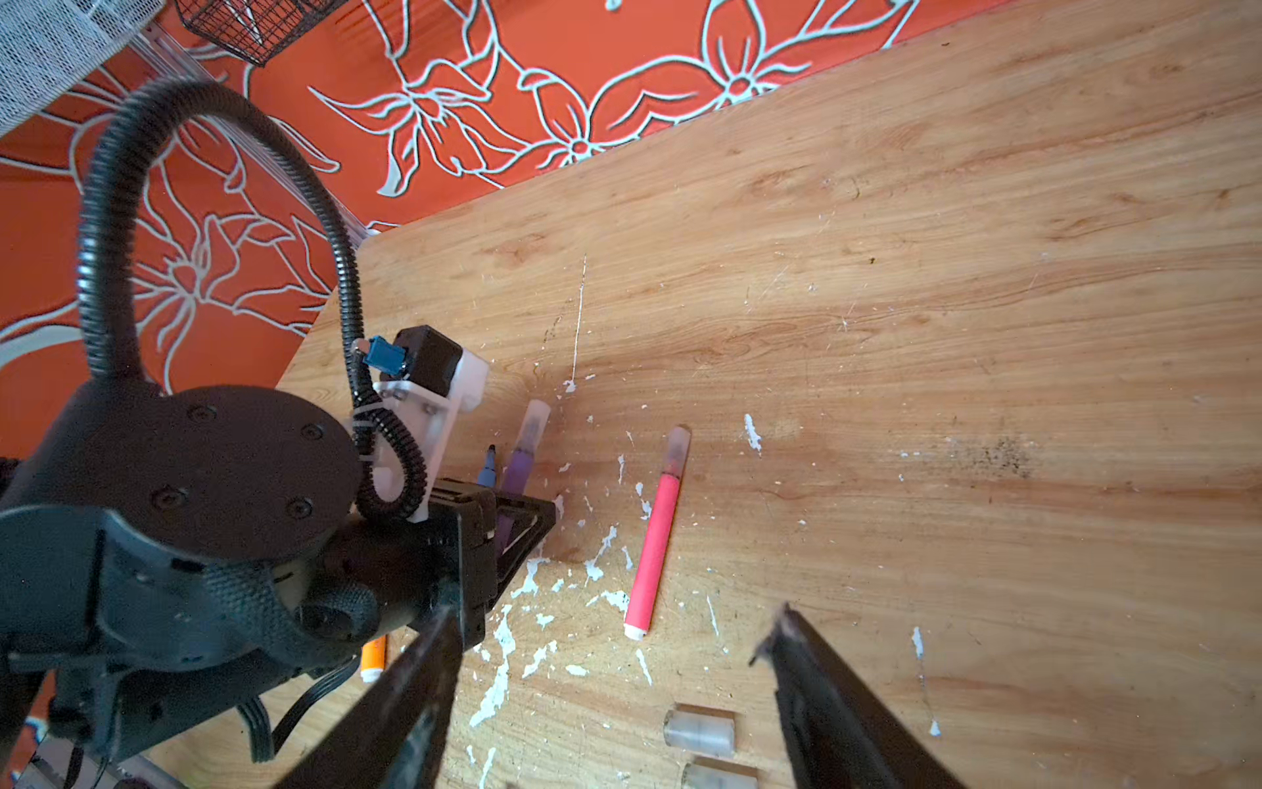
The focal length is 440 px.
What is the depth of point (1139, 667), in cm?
18.7
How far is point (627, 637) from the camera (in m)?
0.281
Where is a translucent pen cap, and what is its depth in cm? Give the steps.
Location: (677, 442)
Endpoints: (673, 475), (680, 425)
Span in pixels = √((680 - 673)² + (475 - 425)²) = 50 px
Actual span ≈ 3.6 cm
Depth = focal length × actual span / span in pixels = 440 × 3.6 / 50 = 31.7 cm
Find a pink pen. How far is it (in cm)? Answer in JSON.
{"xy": [637, 622], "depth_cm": 27.2}
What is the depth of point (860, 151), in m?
0.405
